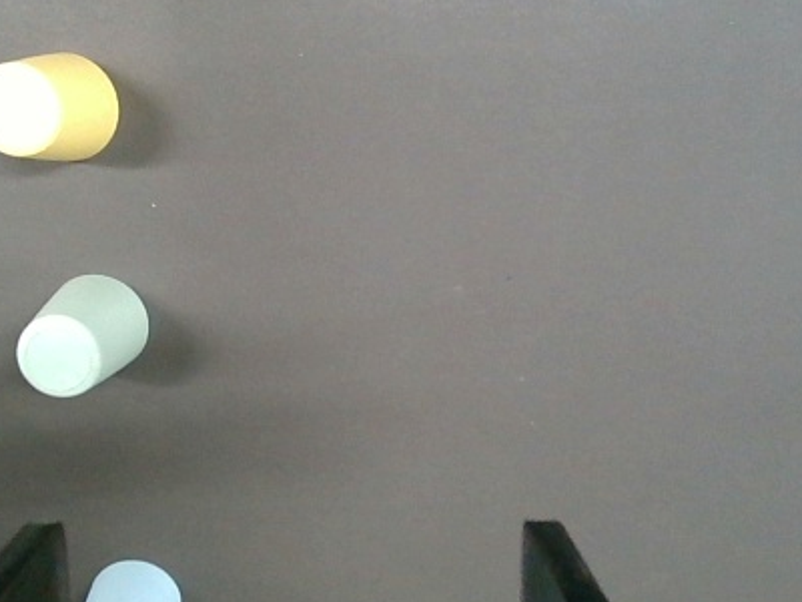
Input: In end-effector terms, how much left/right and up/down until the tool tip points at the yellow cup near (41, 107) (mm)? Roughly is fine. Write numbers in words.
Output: Left one hundred sixty-one millimetres, then up one hundred twenty-six millimetres.
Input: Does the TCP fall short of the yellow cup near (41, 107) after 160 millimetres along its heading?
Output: Yes.
